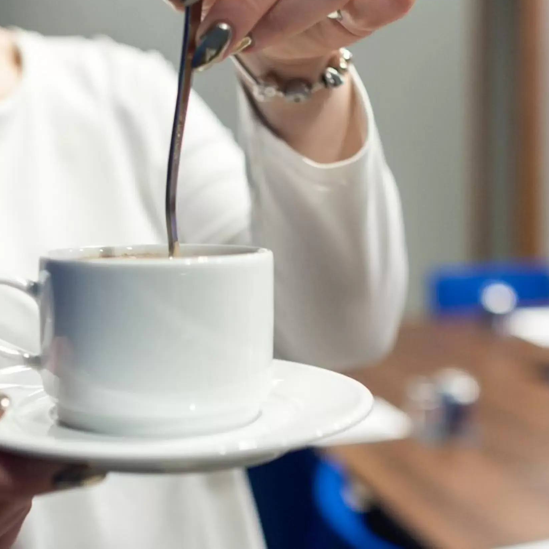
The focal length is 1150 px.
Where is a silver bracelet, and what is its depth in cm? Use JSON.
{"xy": [296, 83], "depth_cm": 49.8}
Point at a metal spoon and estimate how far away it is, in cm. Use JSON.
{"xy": [185, 84], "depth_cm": 42.0}
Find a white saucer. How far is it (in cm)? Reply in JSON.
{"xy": [248, 444], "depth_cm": 37.0}
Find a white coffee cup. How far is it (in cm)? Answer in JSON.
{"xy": [147, 335], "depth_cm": 40.5}
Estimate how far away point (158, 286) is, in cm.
40.3
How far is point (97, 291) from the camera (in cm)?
40.8
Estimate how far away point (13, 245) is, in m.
0.609
